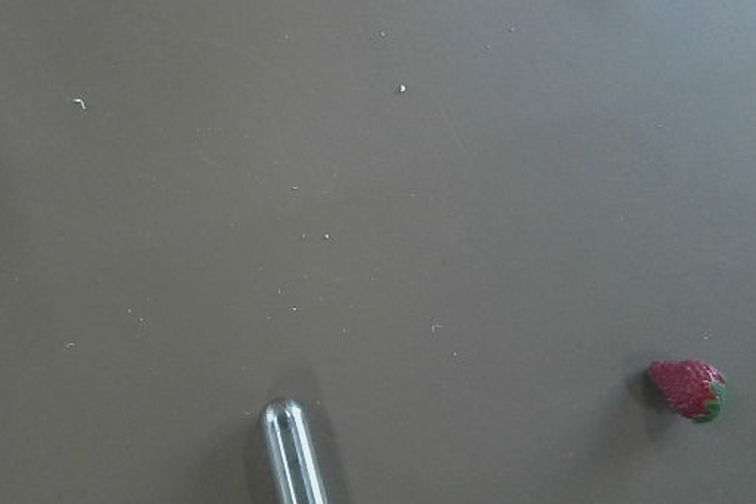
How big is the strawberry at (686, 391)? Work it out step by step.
Physical size ≈ 3.4 cm
Edge pixels: (656, 391), (724, 391)
Apparent size = 724 − 656 = 68 px
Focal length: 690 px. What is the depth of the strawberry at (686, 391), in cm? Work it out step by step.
Distance from the camera = focal length × physical size ÷ apparent size = 690 × 3.4 ÷ 68 = 34.5 cm
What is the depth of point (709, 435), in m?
0.37
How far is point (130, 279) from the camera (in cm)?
34.3
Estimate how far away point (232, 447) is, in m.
0.33
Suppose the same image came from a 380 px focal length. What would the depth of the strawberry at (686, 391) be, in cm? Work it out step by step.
Distance from the camera = focal length × physical size ÷ apparent size = 380 × 3.4 ÷ 68 = 19.0 cm
